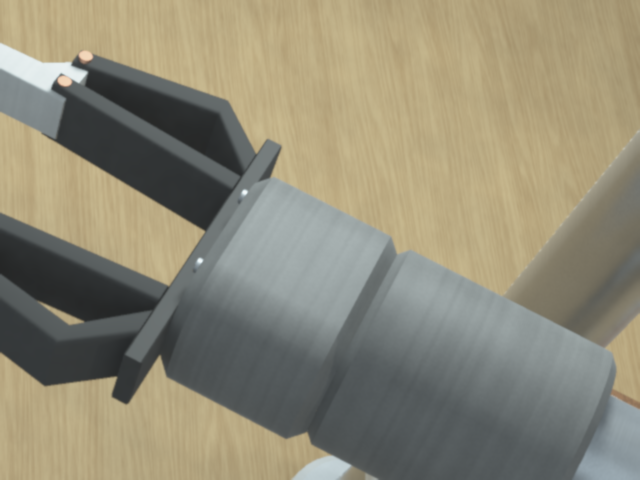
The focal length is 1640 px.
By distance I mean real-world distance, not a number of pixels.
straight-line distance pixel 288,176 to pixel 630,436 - 530 mm
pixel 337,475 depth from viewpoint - 875 mm
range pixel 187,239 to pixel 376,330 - 477 mm
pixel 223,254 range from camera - 496 mm
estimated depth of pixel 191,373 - 501 mm
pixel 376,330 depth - 486 mm
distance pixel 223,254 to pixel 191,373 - 38 mm
